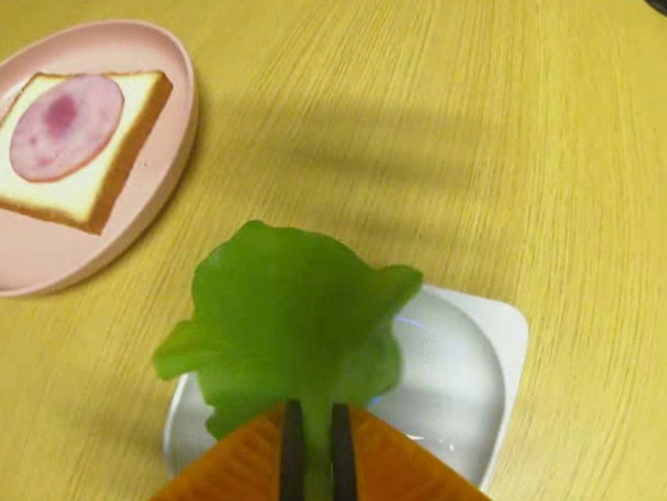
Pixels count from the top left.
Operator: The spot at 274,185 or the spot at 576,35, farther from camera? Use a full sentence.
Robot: Between the spot at 274,185 and the spot at 576,35, the object deeper in the scene is the spot at 576,35.
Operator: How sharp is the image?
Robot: Somewhat soft and grainy
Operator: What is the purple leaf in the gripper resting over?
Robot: The leaf in the gripper is green, not purple, and it is over a white dish.
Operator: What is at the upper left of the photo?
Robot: It is a plate holding a slice of bread topped with a round pink slice that looks like ham.
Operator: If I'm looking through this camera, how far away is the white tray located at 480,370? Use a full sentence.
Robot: The image puts the white tray located at 480,370 at a depth of 0.184 metres.
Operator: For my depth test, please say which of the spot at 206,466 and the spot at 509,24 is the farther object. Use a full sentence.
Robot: Depth comparison of the spot at 206,466 and the spot at 509,24: the farther is the spot at 509,24.
